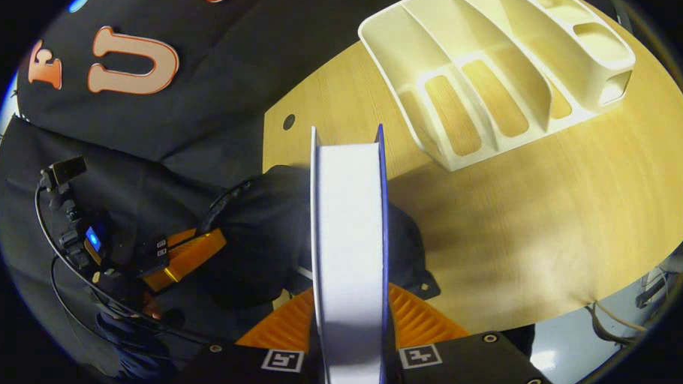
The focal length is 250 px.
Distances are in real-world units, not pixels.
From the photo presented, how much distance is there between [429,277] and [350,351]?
0.253 m

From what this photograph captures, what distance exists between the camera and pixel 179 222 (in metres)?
0.764

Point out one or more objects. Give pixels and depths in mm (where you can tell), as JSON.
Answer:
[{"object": "schoolbag", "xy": [266, 226]}, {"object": "bookshelf", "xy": [498, 53], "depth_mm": 287}]

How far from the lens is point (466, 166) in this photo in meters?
0.319

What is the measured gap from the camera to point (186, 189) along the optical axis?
846 millimetres

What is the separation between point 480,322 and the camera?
254mm

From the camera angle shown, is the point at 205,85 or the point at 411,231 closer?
the point at 411,231

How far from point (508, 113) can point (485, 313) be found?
329mm

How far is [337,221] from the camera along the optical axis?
126mm

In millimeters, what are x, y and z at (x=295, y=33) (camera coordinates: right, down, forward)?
(-113, -436, 462)

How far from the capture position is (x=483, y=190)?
29.8 centimetres

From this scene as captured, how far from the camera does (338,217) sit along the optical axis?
126 millimetres

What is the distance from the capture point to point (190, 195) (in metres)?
0.845

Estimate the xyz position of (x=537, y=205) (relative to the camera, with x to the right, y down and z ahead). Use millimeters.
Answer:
(257, 21, 240)

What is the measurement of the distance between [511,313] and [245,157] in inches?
41.12

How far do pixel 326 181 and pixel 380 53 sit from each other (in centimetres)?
29.1

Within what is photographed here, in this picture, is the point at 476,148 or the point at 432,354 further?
the point at 476,148
